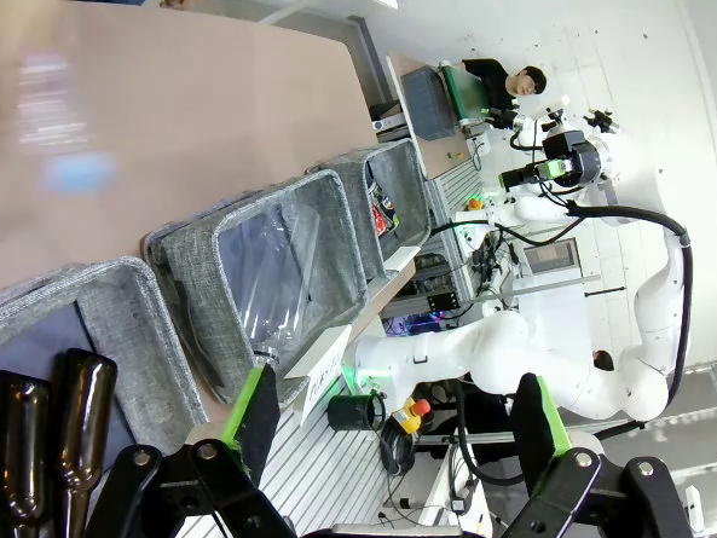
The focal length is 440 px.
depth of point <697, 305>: 2.748 m
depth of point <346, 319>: 0.654 m
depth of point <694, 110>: 2.338 m
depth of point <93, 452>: 0.299 m
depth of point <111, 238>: 0.412 m
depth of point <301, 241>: 0.665 m
